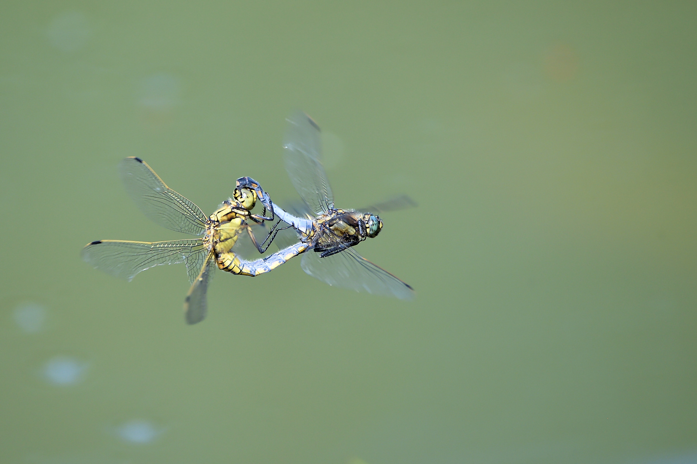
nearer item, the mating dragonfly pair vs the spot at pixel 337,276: the mating dragonfly pair
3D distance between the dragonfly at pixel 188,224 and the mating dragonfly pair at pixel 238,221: 2.1 centimeters
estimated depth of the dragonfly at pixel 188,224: 17.1 centimeters
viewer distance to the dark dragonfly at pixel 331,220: 18.0 centimeters
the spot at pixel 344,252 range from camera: 18.4 centimeters
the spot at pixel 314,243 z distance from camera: 18.0 centimeters
